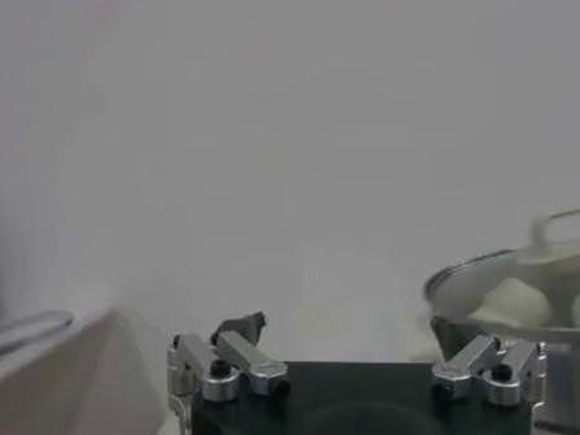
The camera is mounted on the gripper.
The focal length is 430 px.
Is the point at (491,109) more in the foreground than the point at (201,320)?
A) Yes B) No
A
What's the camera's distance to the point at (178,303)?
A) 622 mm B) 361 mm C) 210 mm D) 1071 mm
A
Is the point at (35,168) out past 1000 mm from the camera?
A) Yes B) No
B
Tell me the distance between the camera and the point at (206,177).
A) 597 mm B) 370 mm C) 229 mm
A
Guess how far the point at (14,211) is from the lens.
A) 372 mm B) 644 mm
B
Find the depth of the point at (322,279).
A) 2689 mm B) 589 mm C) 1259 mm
B
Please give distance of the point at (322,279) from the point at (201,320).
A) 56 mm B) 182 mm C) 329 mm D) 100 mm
B
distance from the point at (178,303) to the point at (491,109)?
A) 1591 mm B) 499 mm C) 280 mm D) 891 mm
B
